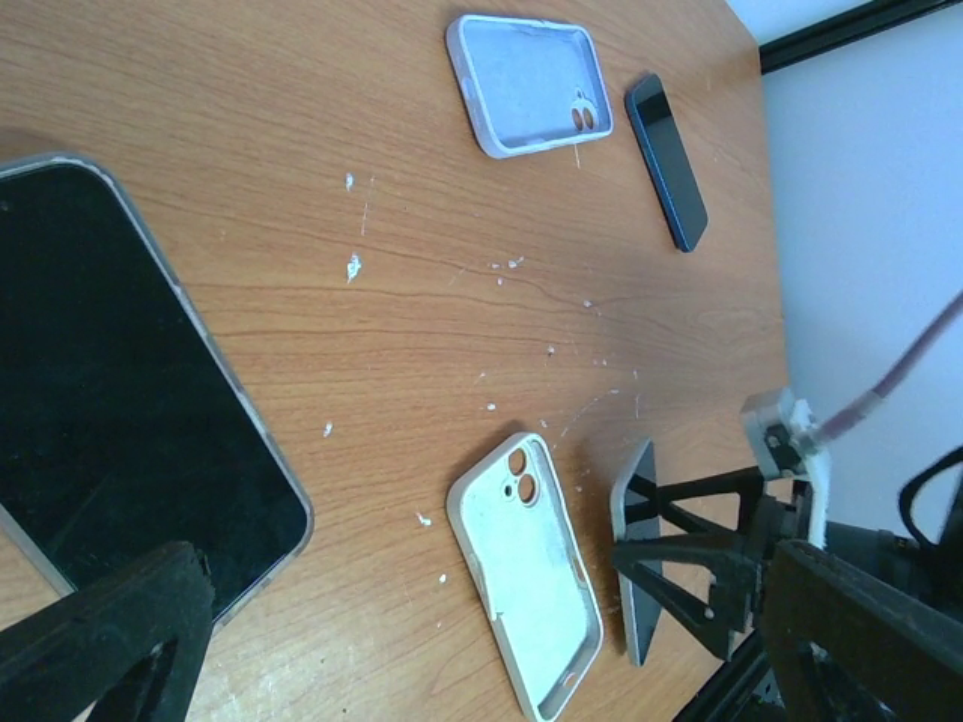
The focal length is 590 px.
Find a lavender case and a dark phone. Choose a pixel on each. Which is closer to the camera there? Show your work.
Lavender case: pixel (527, 81), depth ≈ 36.2 cm
Dark phone: pixel (668, 158), depth ≈ 50.6 cm
Depths: 36.2 < 50.6
Closer: lavender case
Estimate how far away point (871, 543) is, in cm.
30.5
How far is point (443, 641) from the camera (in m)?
0.280
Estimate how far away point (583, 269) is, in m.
0.401
